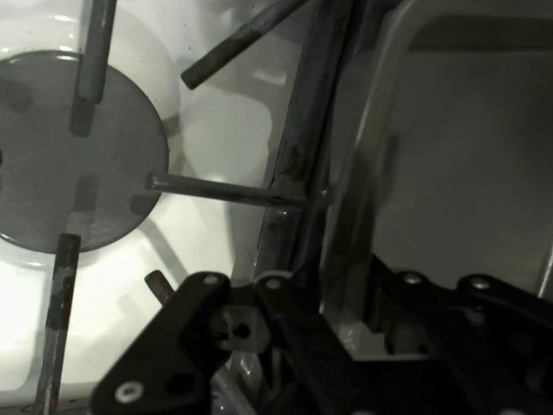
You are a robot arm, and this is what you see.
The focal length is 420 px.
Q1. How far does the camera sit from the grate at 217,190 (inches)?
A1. Around 6.8 in.

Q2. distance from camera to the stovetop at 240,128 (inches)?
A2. Around 9.2 in.

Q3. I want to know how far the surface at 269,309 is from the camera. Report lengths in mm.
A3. Around 112 mm.

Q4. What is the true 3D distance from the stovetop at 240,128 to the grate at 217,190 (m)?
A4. Around 0.071 m.

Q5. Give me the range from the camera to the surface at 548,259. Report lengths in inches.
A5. Around 10.8 in.

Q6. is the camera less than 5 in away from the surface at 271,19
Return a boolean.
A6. False

